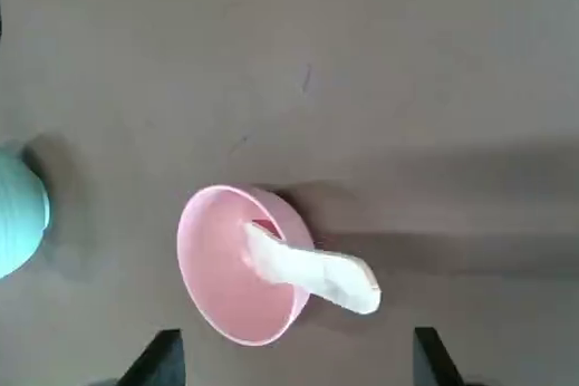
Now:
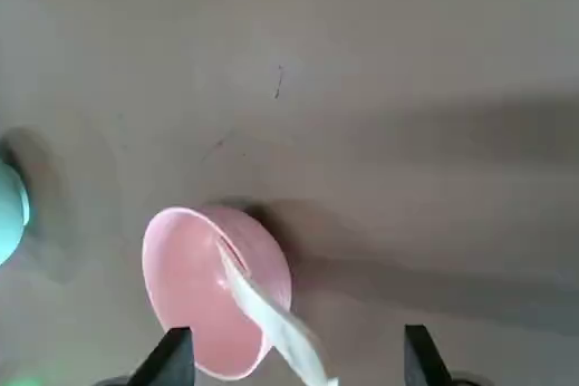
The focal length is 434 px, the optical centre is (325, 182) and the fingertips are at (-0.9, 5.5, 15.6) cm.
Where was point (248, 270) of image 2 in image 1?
[281, 236]
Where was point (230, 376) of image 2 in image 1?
[257, 342]
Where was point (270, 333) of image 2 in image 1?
[306, 283]
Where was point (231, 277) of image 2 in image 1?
[259, 251]
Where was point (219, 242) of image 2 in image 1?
[249, 219]
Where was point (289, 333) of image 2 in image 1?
[331, 266]
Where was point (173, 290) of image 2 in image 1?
[205, 266]
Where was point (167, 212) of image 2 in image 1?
[207, 190]
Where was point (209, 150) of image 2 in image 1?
[235, 144]
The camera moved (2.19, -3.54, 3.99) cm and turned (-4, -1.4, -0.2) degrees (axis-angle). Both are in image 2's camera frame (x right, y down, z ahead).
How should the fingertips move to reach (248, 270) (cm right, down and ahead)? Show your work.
In image 1: (281, 236)
Lens distortion: small
Corrected for the turn = (281, 236) rotated by (4, 1.4, 0.2) degrees = (292, 205)
Parallax in y = 205 - 270 = -65 px
Pixels from centre = 205 - 182 = 23 px
Depth = (focal length * move down - pixels from centre * move ahead) / parallax = (434 * (-3.54) - 23 * 3.99) / (-65) = (-1536.36 - 91.77) / (-65) = -1628.13 / (-65) = 25.0 cm
Right of the camera = (x - centre x) * depth / focal length = (248 - 325) * 25.0 / 434 = -4.4 cm
Down from the camera = (y - centre y) * depth / focal length = (270 - 182) * 25.0 / 434 = 5.1 cm
From the fingertips = (right, down, depth) - fingertips = (-4.4, 5.1, 25.0) - (-0.9, 5.5, 15.6) = (-3.5, -0.4, 9.4) cm
Between the fingers? no
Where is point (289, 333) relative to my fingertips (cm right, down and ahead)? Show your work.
In image 1: (331, 266)
Lens distortion: small
Corrected for the turn = (331, 266) rotated by (4, 1.4, 0.2) degrees = (341, 235)
Parallax in y = 235 - 333 = -98 px
Pixels from centre = 235 - 182 = 53 px
Depth = (focal length * move down - pixels from centre * move ahead) / parallax = (434 * (-3.54) - 53 * 3.99) / (-98) = (-1536.36 - 211.47) / (-98) = -1747.83 / (-98) = 17.8 cm
Right of the camera = (x - centre x) * depth / focal length = (289 - 325) * 17.8 / 434 = -1.5 cm
Down from the camera = (y - centre y) * depth / focal length = (333 - 182) * 17.8 / 434 = 6.2 cm
From the fingertips = (right, down, depth) - fingertips = (-1.5, 6.2, 17.8) - (-0.9, 5.5, 15.6) = (-0.6, 0.7, 2.2) cm
Between the fingers? no
